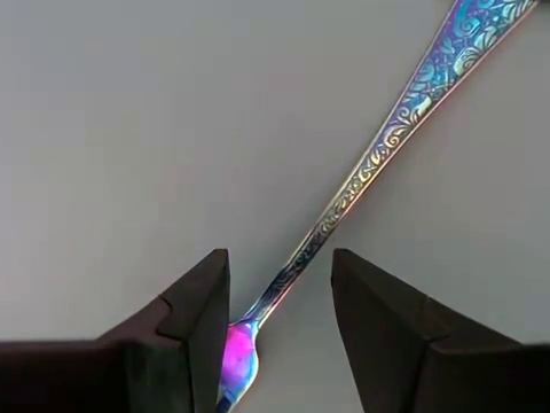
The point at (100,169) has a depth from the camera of 13 centimeters.
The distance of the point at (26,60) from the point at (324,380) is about 16 centimeters.
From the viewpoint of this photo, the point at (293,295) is 13 centimeters away.
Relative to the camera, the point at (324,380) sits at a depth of 13 centimeters.
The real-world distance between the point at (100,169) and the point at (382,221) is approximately 10 centimeters.
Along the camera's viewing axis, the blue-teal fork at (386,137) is 12 centimeters out.
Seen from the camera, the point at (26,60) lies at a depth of 14 centimeters.
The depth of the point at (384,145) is 12 centimeters.
